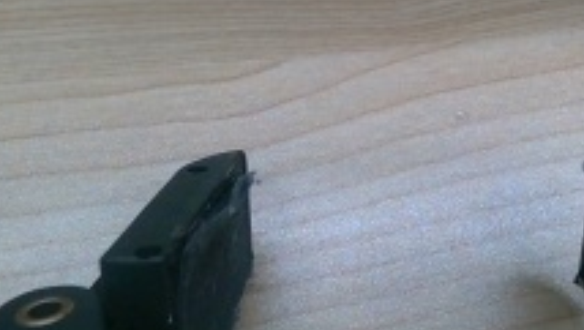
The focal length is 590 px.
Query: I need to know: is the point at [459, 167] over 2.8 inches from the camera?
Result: yes
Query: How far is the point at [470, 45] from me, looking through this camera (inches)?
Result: 5.4 inches from the camera.
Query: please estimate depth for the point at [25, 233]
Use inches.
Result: About 4.5 inches from the camera.
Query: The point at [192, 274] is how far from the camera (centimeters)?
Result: It's about 7.2 centimeters away.
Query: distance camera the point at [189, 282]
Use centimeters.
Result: Roughly 7.1 centimeters from the viewpoint.
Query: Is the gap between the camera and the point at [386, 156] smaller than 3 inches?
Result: no
